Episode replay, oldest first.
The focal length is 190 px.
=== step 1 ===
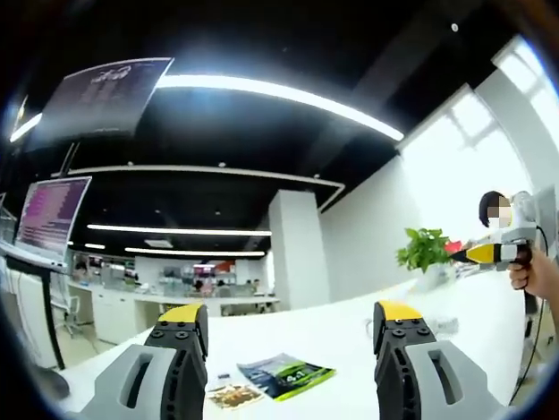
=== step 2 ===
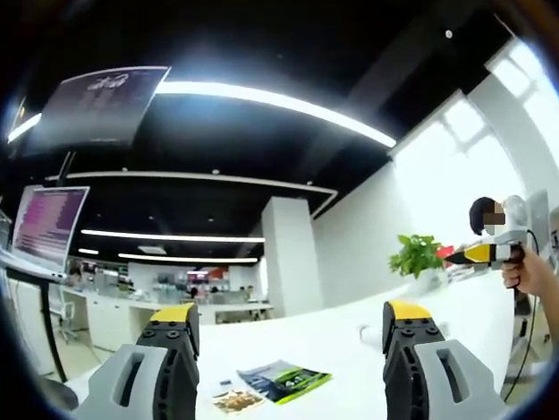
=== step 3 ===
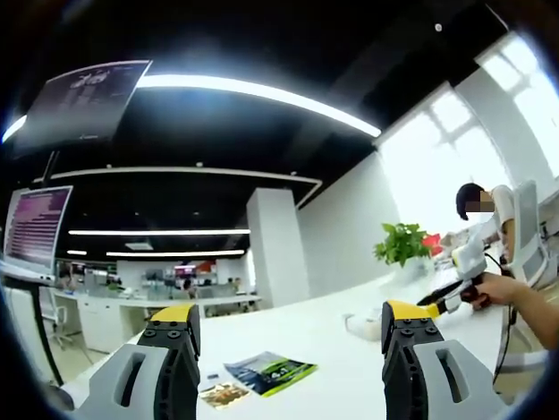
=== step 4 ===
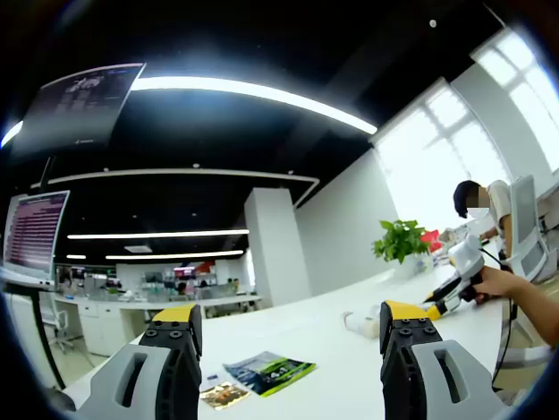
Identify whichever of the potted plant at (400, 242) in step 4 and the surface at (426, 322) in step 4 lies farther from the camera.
The potted plant at (400, 242) in step 4

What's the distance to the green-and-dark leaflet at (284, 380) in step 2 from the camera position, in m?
0.24 m

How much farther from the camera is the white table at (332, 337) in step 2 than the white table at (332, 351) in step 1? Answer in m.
0.16 m

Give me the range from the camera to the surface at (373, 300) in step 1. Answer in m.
0.89 m

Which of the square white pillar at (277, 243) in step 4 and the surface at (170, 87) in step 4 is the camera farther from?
The square white pillar at (277, 243) in step 4

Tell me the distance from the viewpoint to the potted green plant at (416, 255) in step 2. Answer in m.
0.83 m

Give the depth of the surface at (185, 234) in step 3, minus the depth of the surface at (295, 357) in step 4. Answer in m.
4.29 m

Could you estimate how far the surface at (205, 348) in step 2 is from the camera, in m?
0.46 m

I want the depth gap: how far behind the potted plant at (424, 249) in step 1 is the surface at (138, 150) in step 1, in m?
1.42 m

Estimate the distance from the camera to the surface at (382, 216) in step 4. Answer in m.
2.49 m

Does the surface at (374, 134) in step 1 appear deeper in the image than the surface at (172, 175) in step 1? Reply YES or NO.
NO

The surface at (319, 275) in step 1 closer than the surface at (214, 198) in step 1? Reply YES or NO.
YES

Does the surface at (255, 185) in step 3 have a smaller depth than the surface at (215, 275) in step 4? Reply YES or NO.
YES

